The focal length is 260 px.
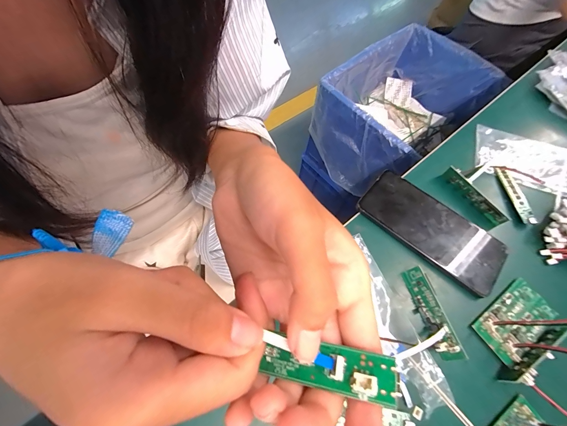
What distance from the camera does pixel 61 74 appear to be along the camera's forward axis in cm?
18.5

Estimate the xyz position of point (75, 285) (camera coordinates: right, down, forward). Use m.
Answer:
(-0.069, 0.024, 0.087)

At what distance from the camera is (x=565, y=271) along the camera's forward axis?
0.28m

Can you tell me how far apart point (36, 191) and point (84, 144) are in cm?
5.0

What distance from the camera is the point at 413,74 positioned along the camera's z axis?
0.79 meters

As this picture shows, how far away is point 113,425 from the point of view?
0.07 metres

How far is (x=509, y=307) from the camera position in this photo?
0.26m

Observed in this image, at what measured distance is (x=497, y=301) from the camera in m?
0.26

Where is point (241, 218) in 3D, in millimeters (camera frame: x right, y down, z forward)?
(-22, 3, 139)

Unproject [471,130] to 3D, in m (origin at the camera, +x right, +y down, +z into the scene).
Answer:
(0.260, -0.114, 0.366)

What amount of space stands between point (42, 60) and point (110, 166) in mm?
93

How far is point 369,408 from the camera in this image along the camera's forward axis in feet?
0.33

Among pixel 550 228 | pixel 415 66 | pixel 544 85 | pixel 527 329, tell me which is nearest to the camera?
pixel 527 329

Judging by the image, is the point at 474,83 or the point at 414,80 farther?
the point at 414,80

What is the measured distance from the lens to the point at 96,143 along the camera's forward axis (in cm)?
22.3

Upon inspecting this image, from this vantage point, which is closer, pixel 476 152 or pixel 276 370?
pixel 276 370

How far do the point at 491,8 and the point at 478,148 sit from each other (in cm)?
58.7

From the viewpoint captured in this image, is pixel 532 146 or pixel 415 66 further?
pixel 415 66

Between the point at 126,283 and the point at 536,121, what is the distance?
53.5 centimetres

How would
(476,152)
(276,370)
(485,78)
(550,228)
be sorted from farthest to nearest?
(485,78) > (476,152) > (550,228) > (276,370)

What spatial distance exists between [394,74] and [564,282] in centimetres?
72.9

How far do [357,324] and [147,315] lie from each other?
0.278 ft

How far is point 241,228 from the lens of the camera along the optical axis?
138 mm
